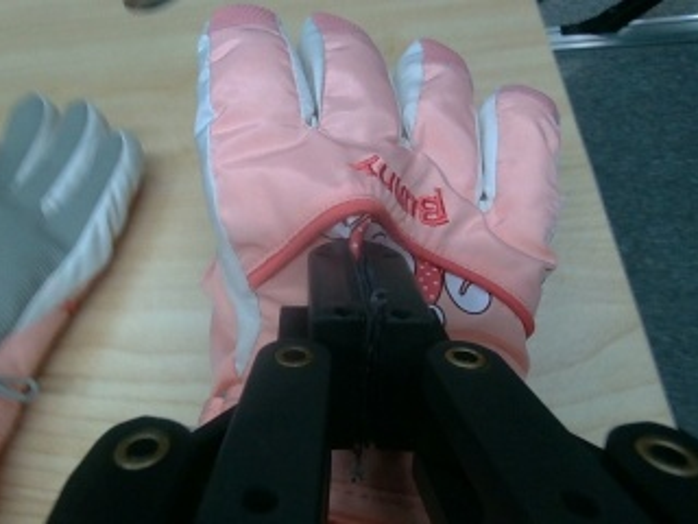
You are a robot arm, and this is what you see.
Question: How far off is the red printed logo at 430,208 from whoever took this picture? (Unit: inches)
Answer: Estimated at 4.9 in.

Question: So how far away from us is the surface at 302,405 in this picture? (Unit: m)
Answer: About 0.061 m.

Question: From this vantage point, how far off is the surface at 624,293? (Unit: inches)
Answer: Approximately 7.3 in.

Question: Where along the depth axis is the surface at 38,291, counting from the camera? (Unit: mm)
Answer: 177 mm.

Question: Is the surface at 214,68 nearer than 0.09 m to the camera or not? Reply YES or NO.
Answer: NO

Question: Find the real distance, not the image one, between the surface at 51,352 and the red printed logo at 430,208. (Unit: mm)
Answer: Best guess: 170 mm.

